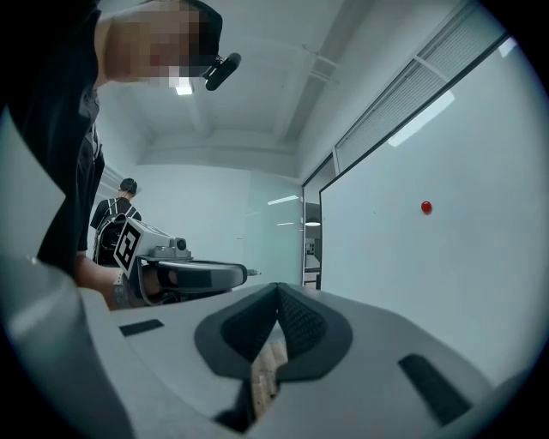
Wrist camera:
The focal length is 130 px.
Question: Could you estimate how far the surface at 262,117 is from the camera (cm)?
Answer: Roughly 196.7 cm

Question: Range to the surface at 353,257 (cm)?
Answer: Roughly 52.2 cm

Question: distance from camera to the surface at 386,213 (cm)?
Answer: Roughly 37.9 cm

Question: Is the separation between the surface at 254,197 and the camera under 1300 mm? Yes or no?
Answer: No

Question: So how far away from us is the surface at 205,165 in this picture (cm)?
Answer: Roughly 201.4 cm

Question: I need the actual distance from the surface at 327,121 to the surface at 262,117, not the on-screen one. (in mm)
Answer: Roughly 1245 mm

